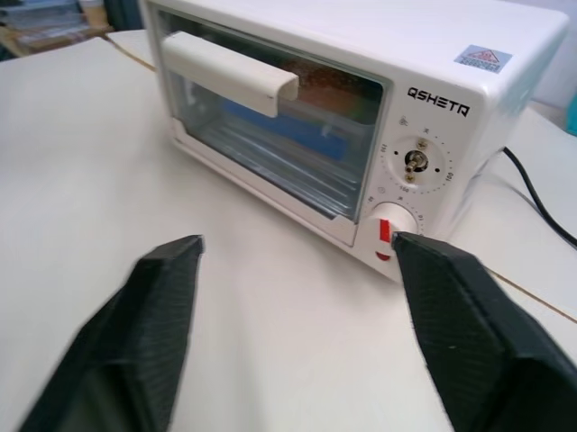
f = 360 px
**Estimate depth: the white bar handle.**
24.6 cm

**Would you mind estimating how wide the white bar handle is?**
3.1 cm

